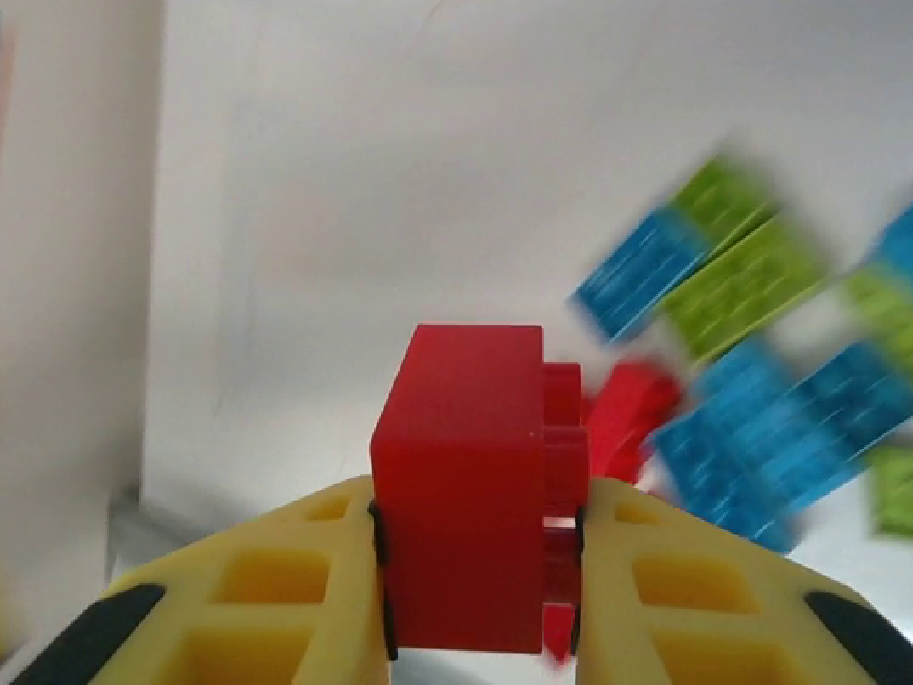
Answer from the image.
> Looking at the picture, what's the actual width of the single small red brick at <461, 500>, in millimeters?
My estimate is 25 millimeters.
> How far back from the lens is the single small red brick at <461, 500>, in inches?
The camera is 3.0 inches from the single small red brick at <461, 500>.
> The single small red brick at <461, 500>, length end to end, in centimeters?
Best guess, 4.4 centimeters.
